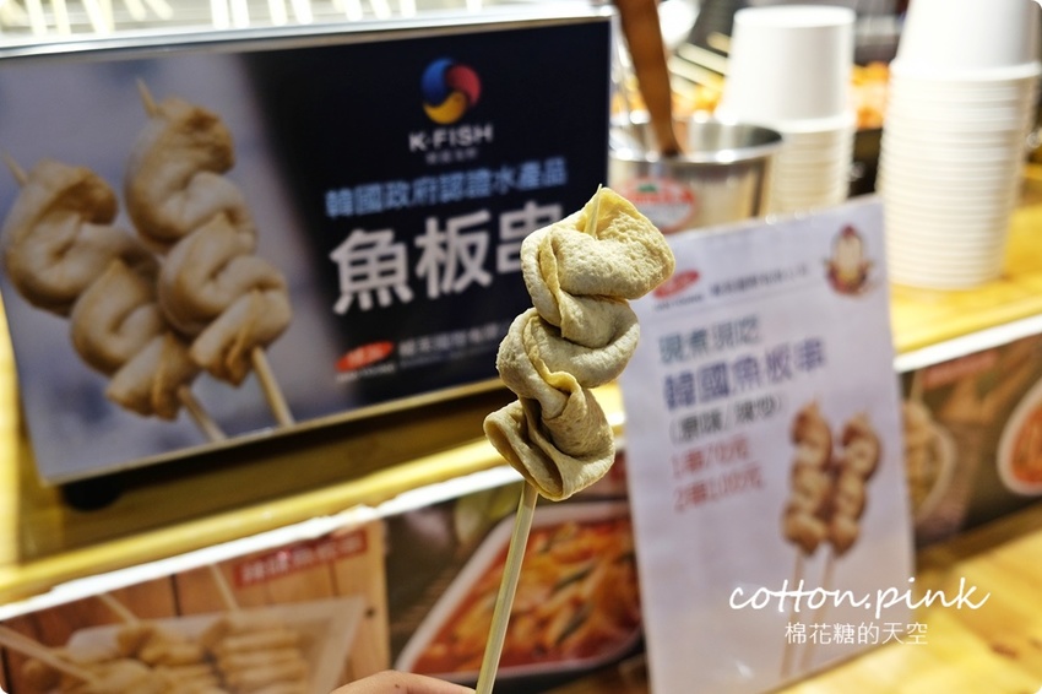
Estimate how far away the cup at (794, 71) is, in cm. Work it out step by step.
Opposite edges: (729, 64), (852, 64)
Actual size ≈ 9.9 cm
Apparent size = 852 - 729 = 123 px
Focal length ≈ 810 px
Distance from the camera = focal length * actual size / apparent size = 810 * 9.9 / 123 = 65.2 cm
